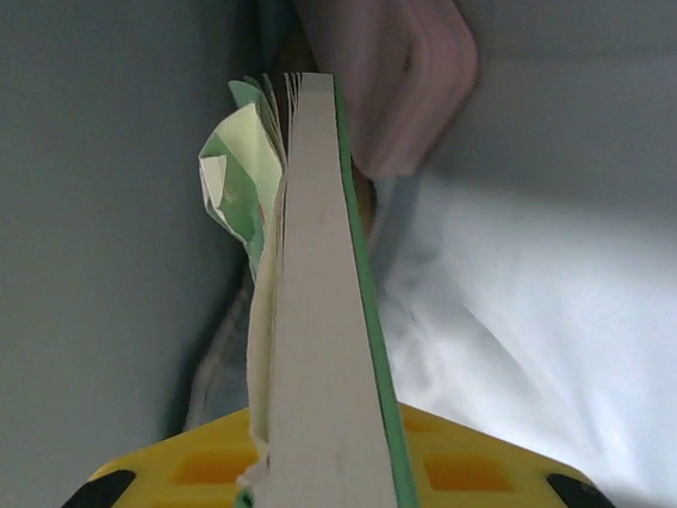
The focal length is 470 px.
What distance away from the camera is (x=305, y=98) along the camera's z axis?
0.11 metres

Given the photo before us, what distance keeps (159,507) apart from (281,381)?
0.02 meters

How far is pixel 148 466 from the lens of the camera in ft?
0.21

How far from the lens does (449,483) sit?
0.07 meters

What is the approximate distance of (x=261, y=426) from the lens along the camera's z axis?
0.195ft

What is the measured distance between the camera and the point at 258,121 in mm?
117

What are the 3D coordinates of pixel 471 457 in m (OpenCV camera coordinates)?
(0.020, 0.031, 0.070)

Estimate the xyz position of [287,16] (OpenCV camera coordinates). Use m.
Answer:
(-0.028, -0.132, 0.258)

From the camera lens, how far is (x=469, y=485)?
7.1 cm

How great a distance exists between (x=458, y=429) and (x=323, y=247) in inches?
1.47

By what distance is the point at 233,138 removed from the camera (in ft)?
0.40

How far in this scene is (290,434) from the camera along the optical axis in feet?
0.18

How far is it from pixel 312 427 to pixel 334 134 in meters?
0.06

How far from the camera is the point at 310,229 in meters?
0.08

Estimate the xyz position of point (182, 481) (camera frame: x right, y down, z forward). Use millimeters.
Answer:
(-21, 31, 64)

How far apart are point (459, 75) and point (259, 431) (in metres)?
0.14
